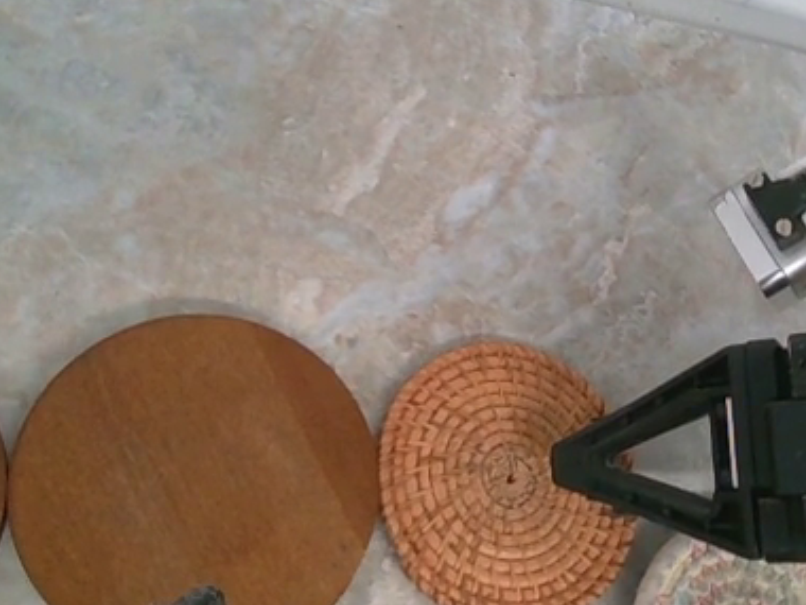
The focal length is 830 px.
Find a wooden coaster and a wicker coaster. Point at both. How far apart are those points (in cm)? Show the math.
Wooden coaster: at (194, 455), depth ≈ 25.9 cm
Wicker coaster: at (514, 550), depth ≈ 29.9 cm
Difference across the image ≈ 10.7 cm
Depth difference = 29.9 − 25.9 = 4.0 cm
Total distance = √(difference across the image² + depth difference²) = √(10.7² + 4.0²) = 11.4 cm
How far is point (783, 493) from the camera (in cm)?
23.5
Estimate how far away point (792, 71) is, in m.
0.483
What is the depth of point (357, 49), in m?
0.353
